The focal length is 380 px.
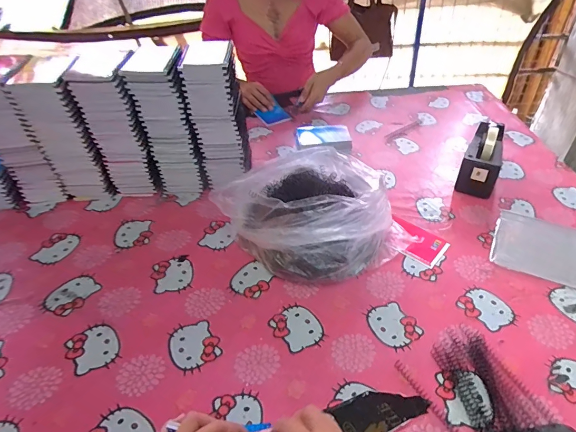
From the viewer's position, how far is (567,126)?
1.767 m

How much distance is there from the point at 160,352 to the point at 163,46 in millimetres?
1420

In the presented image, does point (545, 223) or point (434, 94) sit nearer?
point (545, 223)

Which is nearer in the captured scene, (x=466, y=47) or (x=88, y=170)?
(x=88, y=170)

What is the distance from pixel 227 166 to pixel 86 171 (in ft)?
0.980

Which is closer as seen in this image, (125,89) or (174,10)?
(125,89)

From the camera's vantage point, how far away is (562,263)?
2.205ft

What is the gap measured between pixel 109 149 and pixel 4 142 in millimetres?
200

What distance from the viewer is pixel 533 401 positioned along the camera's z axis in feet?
1.632

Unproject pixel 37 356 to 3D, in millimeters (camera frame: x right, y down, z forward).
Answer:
(-383, 216, 617)

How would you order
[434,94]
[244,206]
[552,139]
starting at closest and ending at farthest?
[244,206] < [434,94] < [552,139]

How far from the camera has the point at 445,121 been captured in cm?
108.0

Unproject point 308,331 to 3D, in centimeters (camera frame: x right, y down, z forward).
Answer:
(3.4, 18.6, 61.0)

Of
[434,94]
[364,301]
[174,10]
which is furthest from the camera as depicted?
[174,10]

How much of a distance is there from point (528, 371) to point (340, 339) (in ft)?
0.910

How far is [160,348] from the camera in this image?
2.006 feet

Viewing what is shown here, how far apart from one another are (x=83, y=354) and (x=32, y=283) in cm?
21.0

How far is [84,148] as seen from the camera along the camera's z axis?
80.7 centimetres

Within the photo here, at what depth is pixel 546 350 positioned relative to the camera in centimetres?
55.3

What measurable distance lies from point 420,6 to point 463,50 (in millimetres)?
319

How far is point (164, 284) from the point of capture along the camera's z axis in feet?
2.304

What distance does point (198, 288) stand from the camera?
2.284ft

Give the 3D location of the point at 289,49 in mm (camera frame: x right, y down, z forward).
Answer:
(8, -567, 1301)
